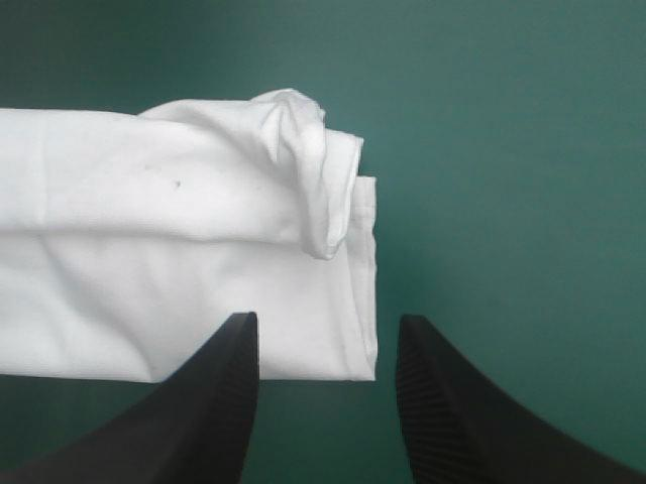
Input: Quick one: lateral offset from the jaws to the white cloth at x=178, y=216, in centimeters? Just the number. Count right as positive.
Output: -6.6
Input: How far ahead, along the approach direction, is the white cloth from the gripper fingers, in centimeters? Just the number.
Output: 10.6
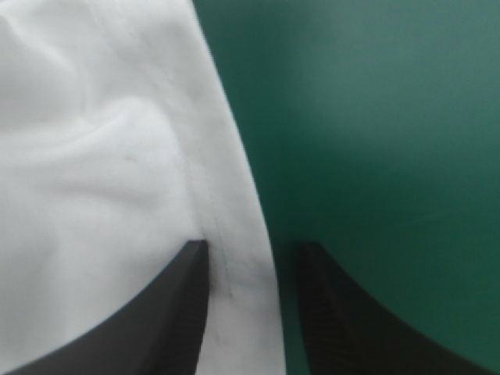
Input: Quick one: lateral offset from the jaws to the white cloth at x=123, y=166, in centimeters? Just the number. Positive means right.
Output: -3.6
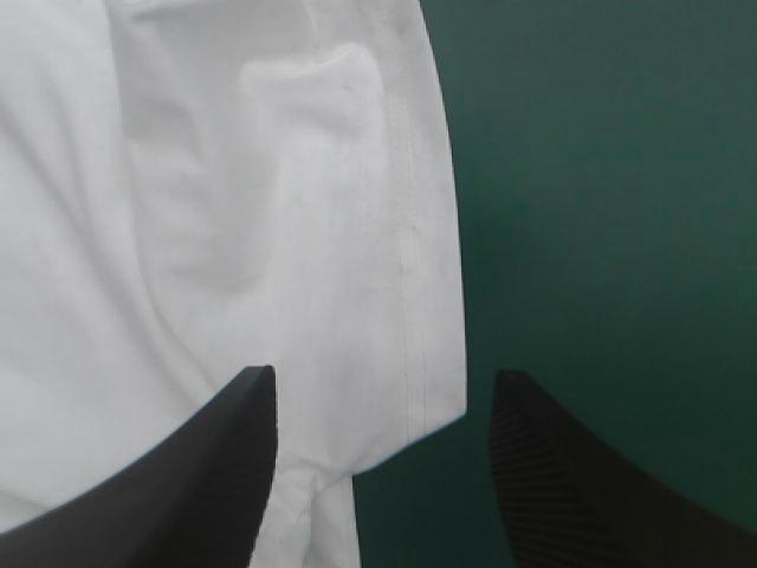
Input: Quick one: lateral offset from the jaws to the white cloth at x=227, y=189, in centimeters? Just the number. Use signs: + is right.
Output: -5.7
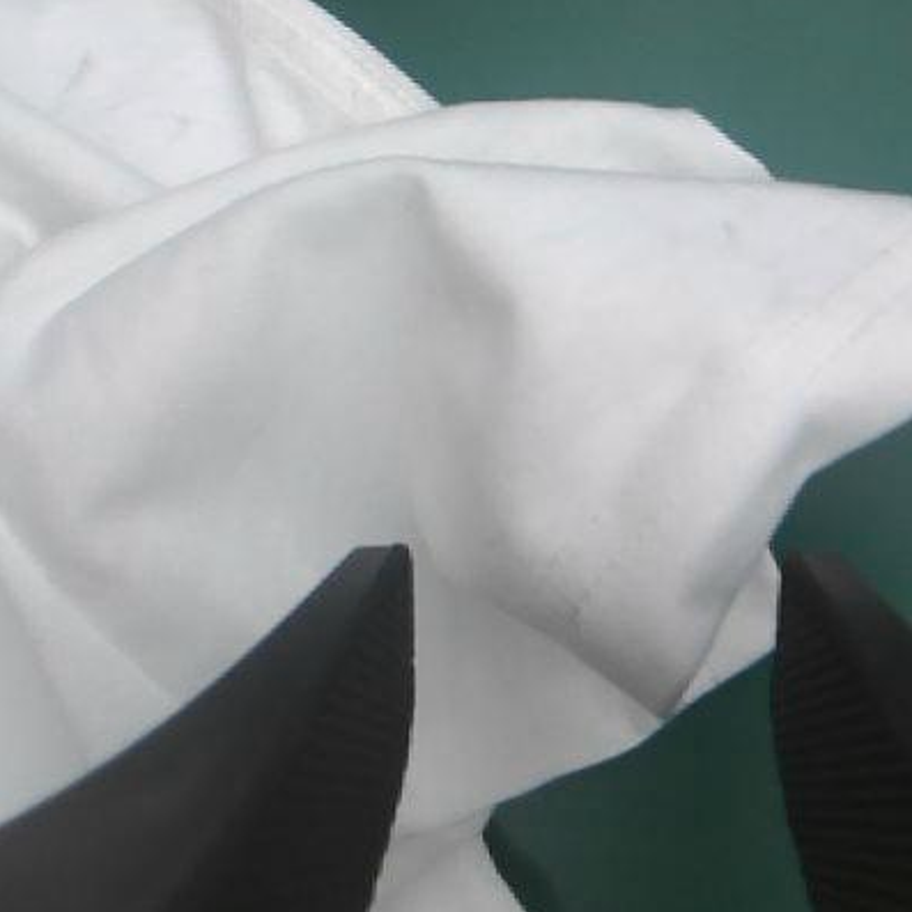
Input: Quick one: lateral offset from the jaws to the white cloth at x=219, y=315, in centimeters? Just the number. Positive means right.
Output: -4.9
